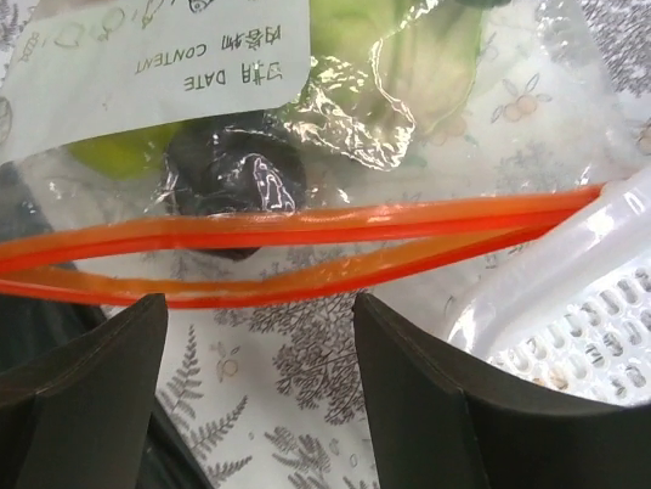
(1) With 2.8 cm more along my pointing direction, would I still be short of the white label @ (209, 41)? (Y/N)
Solution: Y
(2) Check: the white label lies to the left of the end effector? (Y/N)
Solution: Y
